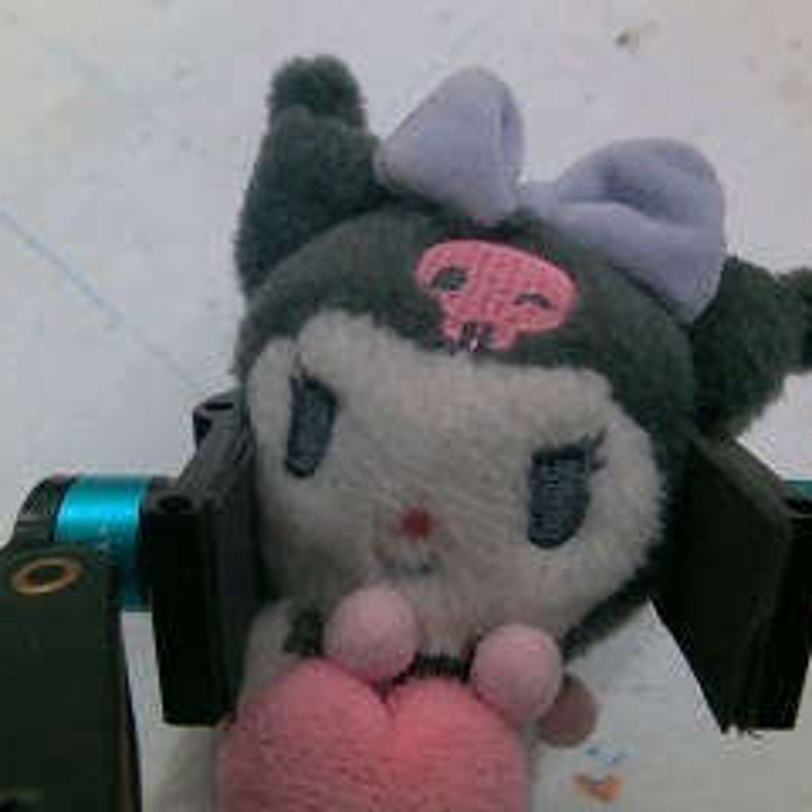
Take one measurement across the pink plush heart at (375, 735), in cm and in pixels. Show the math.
Actual size ~ 2.9 cm
Edges: (228, 735), (515, 735)
Size in the image = 515 - 228 = 287 px
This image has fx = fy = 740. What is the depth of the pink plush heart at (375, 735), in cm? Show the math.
Depth = focal length * actual size / size in the image = 740 * 2.9 / 287 = 7.5 cm
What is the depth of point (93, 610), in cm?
6.1
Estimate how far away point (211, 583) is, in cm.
7.2
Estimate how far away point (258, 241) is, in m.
0.102
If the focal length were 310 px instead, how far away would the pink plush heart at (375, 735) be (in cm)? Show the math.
Depth = focal length * actual size / size in the image = 310 * 2.9 / 287 = 3.1 cm
